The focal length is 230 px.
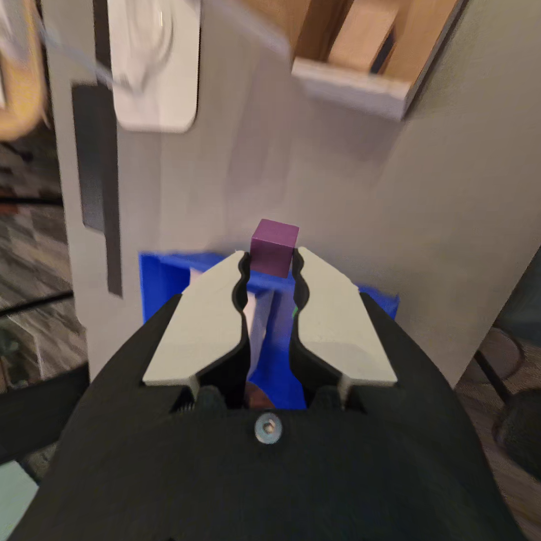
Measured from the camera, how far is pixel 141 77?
329 millimetres

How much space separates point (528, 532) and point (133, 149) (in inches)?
72.83

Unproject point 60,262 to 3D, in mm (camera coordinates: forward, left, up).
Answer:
(1882, 1741, 67)

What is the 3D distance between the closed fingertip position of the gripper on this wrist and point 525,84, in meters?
0.26

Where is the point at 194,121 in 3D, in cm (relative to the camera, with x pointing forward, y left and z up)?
(32.0, 10.7, 21.0)

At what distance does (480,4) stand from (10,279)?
3672 millimetres

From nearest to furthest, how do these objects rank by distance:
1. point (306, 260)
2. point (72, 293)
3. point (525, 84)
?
1. point (306, 260)
2. point (525, 84)
3. point (72, 293)

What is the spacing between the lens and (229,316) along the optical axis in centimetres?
8.2

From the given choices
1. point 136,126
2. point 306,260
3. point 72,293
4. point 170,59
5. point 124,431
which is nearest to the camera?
point 124,431

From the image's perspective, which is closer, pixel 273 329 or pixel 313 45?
pixel 313 45

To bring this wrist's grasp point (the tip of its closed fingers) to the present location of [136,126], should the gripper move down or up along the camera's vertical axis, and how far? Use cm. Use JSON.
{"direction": "up", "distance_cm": 21.7}

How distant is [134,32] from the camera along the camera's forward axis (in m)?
0.31

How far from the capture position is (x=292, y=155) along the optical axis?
0.906 feet

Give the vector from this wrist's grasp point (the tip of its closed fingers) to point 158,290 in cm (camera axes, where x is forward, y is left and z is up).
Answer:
(17.0, 15.5, -3.8)

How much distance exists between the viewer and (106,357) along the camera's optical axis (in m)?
0.59

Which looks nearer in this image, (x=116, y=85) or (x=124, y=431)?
(x=124, y=431)

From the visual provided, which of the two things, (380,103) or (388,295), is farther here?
(388,295)

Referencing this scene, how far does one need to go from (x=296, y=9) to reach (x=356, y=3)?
5.1 centimetres

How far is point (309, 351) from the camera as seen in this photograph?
6.9 centimetres

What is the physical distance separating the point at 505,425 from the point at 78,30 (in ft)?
2.45

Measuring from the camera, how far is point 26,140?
169.5 centimetres

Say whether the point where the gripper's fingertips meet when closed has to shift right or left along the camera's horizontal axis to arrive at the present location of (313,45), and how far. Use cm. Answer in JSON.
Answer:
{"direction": "right", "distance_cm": 4.1}

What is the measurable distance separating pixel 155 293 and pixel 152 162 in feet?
0.72

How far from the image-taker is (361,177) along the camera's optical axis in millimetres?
252

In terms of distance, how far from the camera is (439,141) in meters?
0.22

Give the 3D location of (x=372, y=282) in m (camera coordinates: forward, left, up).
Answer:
(0.273, -0.122, -0.014)
